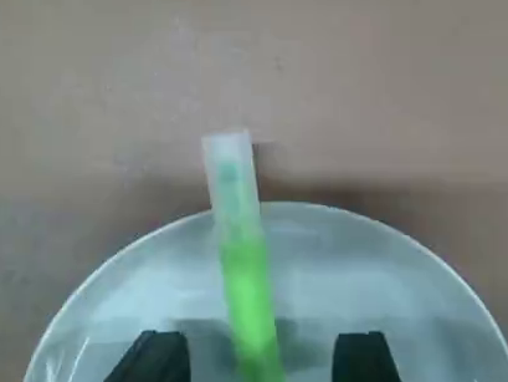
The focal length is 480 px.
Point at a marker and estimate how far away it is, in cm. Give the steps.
Pixel: (246, 294)
Opposite edges: (229, 312), (273, 306)
Size in pixels = √((273 - 229)² + (312 - 306)²) = 44 px
Real size ≈ 1.5 cm
Depth = focal length · real size / size in pixels = 480 · 1.5 / 44 = 16.4 cm
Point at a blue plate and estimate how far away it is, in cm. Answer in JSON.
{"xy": [416, 284], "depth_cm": 18.1}
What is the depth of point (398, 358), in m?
0.186
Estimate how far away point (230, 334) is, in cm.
18.2
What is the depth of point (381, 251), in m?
0.178
